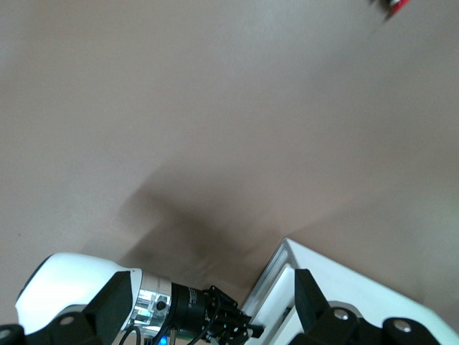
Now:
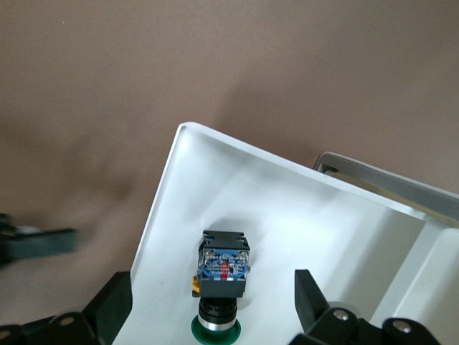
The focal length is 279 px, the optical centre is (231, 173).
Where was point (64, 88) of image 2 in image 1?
[154, 194]
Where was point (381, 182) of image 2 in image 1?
[295, 267]
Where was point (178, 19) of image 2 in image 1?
[213, 167]
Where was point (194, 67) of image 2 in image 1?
[219, 189]
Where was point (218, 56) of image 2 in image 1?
[232, 185]
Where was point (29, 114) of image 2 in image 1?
[135, 204]
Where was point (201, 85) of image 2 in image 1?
[222, 197]
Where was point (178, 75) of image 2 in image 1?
[211, 192]
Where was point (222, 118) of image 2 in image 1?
[231, 214]
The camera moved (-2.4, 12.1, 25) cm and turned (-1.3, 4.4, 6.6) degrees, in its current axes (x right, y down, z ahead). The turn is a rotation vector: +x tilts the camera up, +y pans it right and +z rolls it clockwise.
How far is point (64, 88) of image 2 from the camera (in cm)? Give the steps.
Same point in image 1: (154, 194)
Lens distortion: small
Without the rotation = (154, 194) rotated by (1.3, -4.4, -6.6) degrees = (133, 198)
Shift in y = 198 - 88 = 110 px
Pixels from centre = 198 - 173 = 25 px
Depth = (focal length · move down - pixels from centre · move ahead) / shift = (279 · 12.1 - 25 · 25) / 110 = (3375.9 - 625) / 110 = 2750.9 / 110 = 25.0 cm
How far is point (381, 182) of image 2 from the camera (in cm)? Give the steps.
Same point in image 1: (295, 267)
Lens distortion: small
Without the rotation = (295, 267) rotated by (1.3, -4.4, -6.6) degrees = (282, 252)
Shift in x = 282 - 381 = -99 px
Pixels from centre = 282 - 231 = 51 px
Depth = (focal length · move right - pixels from centre · move ahead) / shift = (279 · (-2.4) - 51 · 25) / (-99) = (-669.6 - 1275) / (-99) = -1944.6 / (-99) = 19.6 cm
